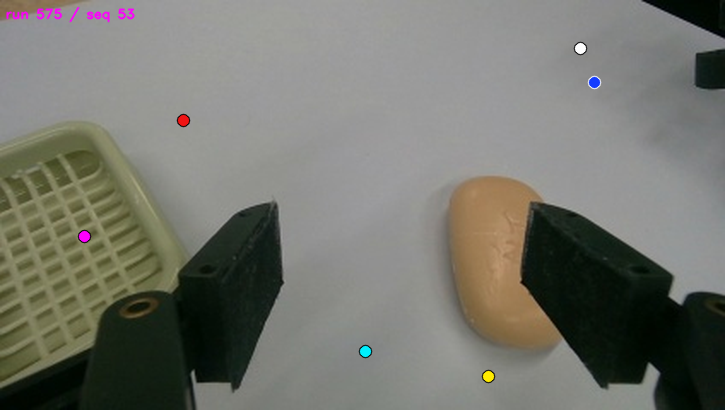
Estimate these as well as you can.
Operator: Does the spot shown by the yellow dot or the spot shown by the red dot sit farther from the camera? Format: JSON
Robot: {"result": "spot shown by the red dot"}
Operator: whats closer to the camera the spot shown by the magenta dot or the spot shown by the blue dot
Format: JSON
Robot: {"result": "spot shown by the magenta dot"}
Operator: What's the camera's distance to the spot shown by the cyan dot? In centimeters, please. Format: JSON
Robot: {"result_cm": 16.8}
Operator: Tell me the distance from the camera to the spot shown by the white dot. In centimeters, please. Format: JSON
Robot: {"result_cm": 32.2}
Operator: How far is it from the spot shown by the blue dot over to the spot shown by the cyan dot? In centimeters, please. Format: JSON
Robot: {"result_cm": 27.9}
